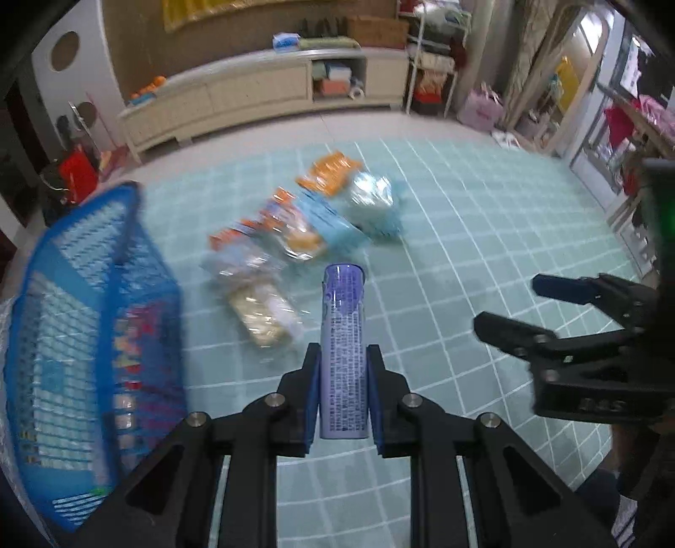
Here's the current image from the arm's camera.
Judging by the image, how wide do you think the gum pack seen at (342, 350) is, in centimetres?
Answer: 1.9 centimetres
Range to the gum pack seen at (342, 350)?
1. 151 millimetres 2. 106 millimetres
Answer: 2.
